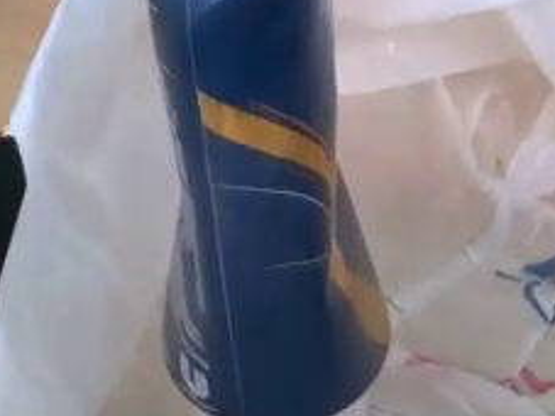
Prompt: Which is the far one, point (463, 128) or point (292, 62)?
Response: Point (463, 128) lies farther out.

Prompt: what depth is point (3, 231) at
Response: Looks like 4.4 inches.

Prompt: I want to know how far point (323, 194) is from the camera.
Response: 5.6 inches or so.

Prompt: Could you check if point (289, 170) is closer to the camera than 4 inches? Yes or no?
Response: no

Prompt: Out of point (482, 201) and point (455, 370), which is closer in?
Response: I'd say point (455, 370).

